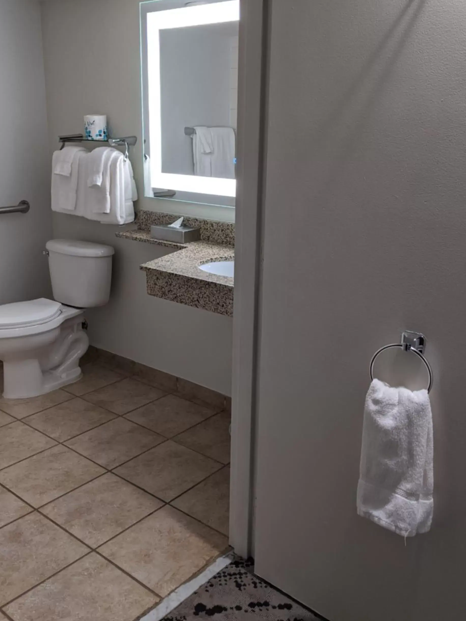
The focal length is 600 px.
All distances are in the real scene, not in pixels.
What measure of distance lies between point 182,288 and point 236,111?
853 mm

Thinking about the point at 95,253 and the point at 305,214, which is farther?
the point at 95,253

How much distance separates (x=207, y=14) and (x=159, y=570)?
221cm

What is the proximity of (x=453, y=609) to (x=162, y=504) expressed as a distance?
1.14m

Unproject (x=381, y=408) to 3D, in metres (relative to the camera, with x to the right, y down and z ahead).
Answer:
(0.35, 0.23, 1.42)

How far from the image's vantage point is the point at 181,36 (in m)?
2.68

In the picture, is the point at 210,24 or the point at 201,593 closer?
the point at 201,593

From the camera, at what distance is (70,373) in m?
3.33

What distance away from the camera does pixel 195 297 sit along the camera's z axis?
2191 mm

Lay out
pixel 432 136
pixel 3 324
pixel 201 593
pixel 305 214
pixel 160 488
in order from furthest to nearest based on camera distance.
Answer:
pixel 3 324 > pixel 160 488 > pixel 201 593 > pixel 305 214 > pixel 432 136

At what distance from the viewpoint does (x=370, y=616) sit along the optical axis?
5.51 feet

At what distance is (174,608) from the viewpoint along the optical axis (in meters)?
1.82

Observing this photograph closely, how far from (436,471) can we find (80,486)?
4.83 feet

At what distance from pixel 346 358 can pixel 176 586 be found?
928 mm

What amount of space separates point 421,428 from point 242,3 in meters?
1.20

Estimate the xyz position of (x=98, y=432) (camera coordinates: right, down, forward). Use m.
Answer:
(-0.62, 0.56, 2.81)

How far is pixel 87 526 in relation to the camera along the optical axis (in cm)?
219

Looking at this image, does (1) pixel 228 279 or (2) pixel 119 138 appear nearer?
(1) pixel 228 279

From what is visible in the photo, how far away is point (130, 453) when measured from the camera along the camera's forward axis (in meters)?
2.65

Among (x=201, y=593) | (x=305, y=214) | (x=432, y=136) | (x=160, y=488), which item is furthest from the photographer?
(x=160, y=488)

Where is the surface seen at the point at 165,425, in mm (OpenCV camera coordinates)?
(-316, 542, 2875)

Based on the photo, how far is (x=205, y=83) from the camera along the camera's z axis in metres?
2.66

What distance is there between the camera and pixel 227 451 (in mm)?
2653
